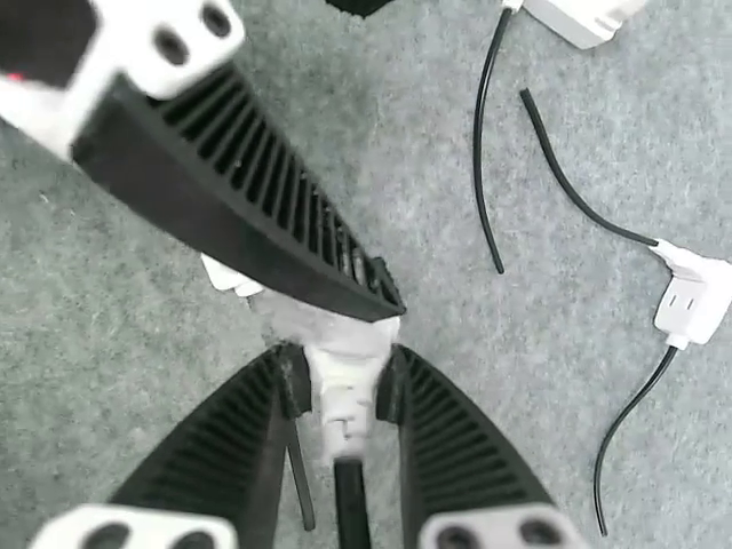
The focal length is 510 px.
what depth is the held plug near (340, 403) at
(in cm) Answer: 11.5
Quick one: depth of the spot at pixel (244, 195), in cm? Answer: 8.2
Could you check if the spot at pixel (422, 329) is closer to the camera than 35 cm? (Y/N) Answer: Y
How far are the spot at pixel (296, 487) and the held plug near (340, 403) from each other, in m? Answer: 0.157
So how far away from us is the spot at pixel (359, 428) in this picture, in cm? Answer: 11.5
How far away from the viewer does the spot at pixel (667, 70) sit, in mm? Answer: 297
